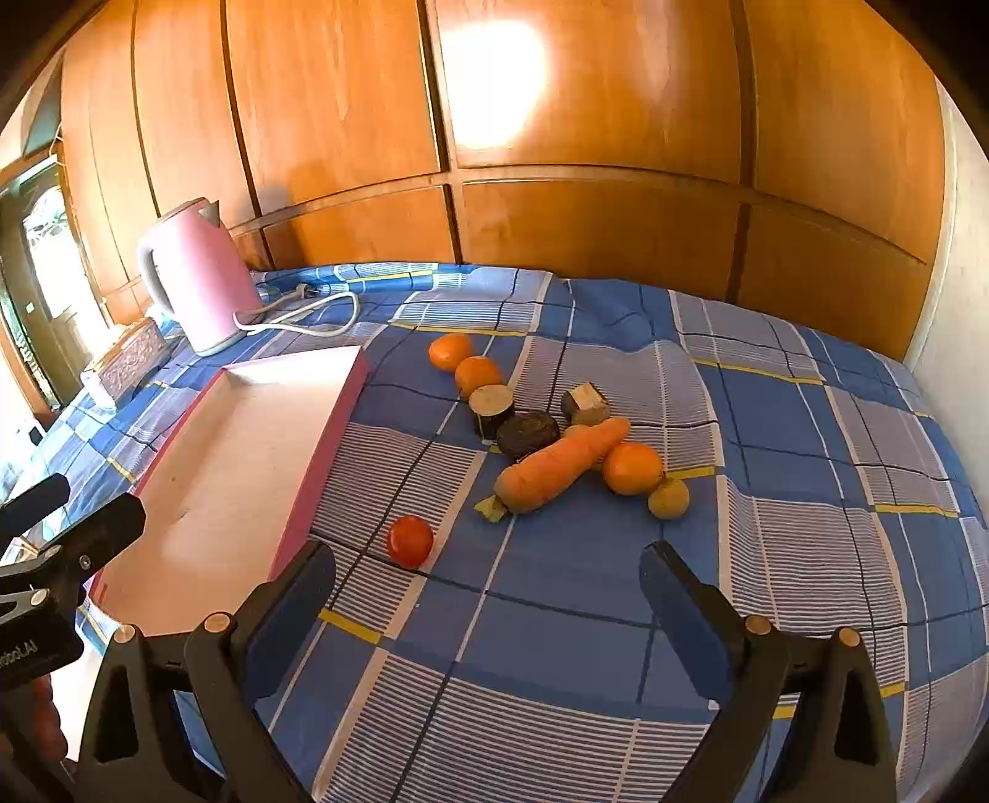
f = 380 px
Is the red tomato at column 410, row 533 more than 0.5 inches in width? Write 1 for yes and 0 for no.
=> 1
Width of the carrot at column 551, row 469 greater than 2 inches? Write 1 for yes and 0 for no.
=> 0
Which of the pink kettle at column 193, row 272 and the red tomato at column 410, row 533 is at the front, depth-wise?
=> The red tomato.
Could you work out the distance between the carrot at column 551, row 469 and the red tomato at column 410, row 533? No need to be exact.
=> 4 inches.
